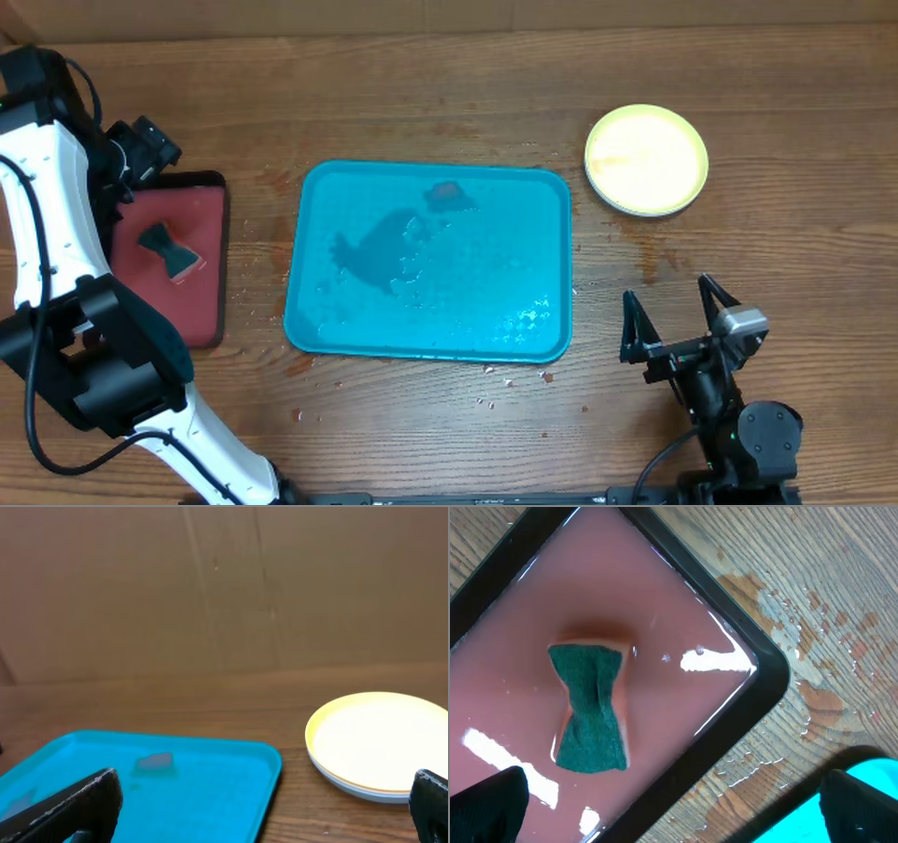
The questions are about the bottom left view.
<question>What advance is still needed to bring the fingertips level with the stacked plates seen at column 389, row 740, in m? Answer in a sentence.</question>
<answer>Moving straight along its axis, the tool tip reaches the level of the stacked plates seen at column 389, row 740 after 0.242 m.</answer>
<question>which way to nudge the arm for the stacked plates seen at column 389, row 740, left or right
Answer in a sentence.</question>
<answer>From the hand's current position, the stacked plates seen at column 389, row 740 is to the right.</answer>
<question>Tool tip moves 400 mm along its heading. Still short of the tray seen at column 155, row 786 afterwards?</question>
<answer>No</answer>
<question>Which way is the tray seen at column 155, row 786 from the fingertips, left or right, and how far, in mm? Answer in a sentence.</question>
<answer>To line the gripper up with the tray seen at column 155, row 786, it needs to move 141 mm left.</answer>
